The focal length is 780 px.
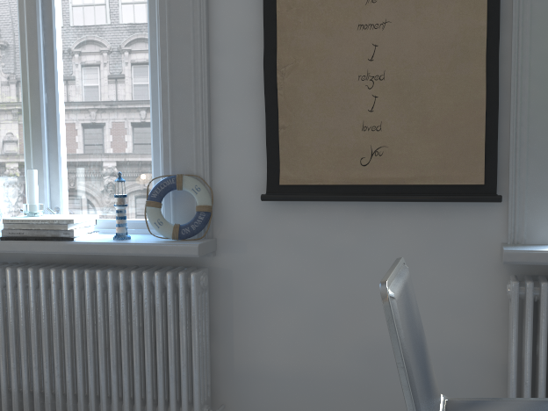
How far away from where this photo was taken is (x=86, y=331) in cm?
273

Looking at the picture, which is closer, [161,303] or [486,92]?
[486,92]

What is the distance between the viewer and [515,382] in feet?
7.78

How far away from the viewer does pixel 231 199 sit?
8.89 feet

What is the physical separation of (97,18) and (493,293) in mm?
1726

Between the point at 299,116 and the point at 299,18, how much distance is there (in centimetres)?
31

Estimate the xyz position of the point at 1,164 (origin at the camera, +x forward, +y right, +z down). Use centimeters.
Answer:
(306, -106, -16)

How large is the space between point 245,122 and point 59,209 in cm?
84

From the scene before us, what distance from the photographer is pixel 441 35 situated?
2.46 m

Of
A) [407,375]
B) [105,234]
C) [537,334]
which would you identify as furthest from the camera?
[105,234]

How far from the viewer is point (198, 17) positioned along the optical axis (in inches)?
105

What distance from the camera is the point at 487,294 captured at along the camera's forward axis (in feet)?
8.26

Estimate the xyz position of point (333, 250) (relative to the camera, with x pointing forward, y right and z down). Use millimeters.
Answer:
(2634, 201, 154)

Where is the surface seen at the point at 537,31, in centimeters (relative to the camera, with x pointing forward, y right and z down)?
(241, 82, -54)

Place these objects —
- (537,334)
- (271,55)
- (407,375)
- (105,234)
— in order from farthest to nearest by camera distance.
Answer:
(105,234), (271,55), (537,334), (407,375)

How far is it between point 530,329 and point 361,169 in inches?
29.0

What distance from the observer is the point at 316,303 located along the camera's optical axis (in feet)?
8.74

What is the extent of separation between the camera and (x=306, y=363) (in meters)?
2.69

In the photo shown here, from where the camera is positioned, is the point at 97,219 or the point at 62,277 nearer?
the point at 62,277

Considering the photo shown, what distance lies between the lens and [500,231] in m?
2.49

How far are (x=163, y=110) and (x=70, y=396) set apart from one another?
1.06 meters

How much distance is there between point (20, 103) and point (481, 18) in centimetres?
173
